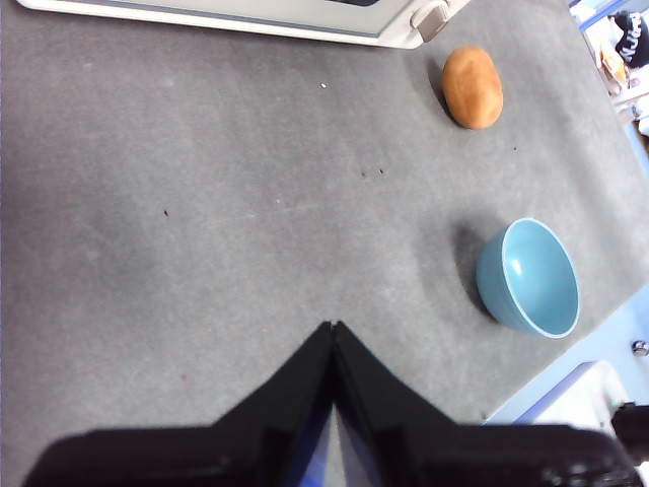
[request] Are my finger tips less than 7 in off from the bowl seen at (528,288)?
a. Yes
b. No
[reply] b
